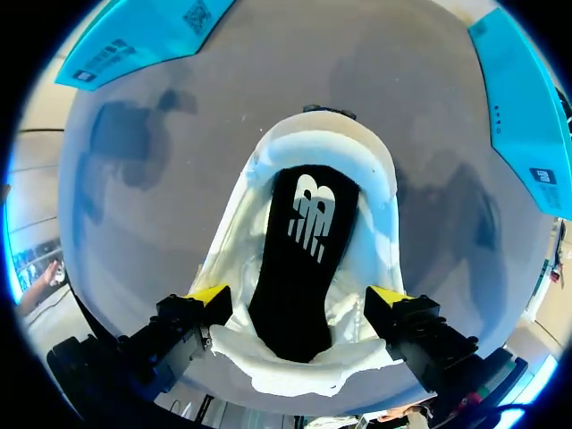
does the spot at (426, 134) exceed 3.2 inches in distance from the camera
yep

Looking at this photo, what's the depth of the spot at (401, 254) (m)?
Approximately 0.176 metres.

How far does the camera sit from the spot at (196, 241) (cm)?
Its depth is about 17.9 centimetres.

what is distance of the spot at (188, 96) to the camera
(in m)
Roughly 0.148 metres from the viewpoint.

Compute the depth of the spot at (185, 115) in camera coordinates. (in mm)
Somewhere near 153 millimetres.

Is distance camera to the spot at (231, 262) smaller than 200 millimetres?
yep

